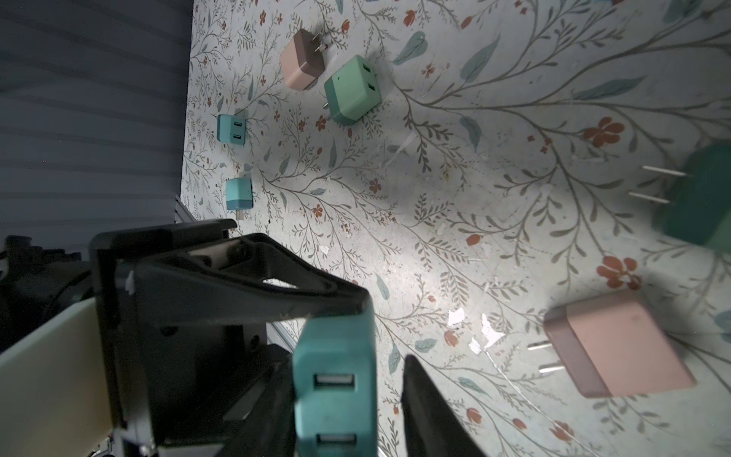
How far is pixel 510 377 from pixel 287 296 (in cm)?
18.6

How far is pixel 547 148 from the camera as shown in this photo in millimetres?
164

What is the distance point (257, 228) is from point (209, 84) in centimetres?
29.9

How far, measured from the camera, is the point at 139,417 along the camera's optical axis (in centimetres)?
9.8

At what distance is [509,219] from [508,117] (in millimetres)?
66

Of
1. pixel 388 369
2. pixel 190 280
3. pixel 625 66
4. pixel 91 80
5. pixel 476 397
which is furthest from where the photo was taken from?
pixel 91 80

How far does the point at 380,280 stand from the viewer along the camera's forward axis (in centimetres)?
25.7

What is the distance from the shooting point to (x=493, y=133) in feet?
0.604

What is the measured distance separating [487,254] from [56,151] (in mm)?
754

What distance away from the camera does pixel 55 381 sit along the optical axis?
87 mm

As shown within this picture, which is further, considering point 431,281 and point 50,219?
point 50,219

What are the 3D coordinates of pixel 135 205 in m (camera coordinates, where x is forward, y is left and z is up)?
(0.618, 0.521, 0.039)

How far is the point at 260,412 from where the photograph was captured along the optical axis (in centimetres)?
6.6

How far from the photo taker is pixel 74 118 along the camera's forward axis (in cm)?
49.3

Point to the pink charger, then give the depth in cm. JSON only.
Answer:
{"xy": [616, 348], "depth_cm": 13.2}

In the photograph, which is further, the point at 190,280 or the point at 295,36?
the point at 295,36

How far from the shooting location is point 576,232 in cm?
15.8

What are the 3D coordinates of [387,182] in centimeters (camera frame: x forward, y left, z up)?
(24.5, -3.4, 3.6)
